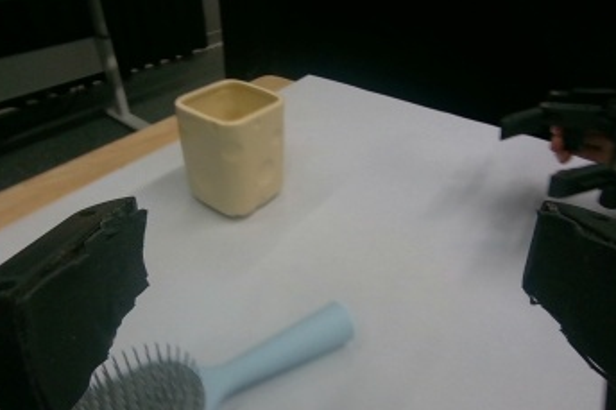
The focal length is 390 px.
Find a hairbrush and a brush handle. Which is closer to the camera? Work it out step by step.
Hairbrush: at (151, 380), depth ≈ 23.8 cm
Brush handle: at (319, 333), depth ≈ 27.1 cm
Compare the depths: 23.8 < 27.1
Answer: hairbrush
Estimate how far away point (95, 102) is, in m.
2.039
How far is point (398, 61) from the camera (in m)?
0.740
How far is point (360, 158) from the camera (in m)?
0.501
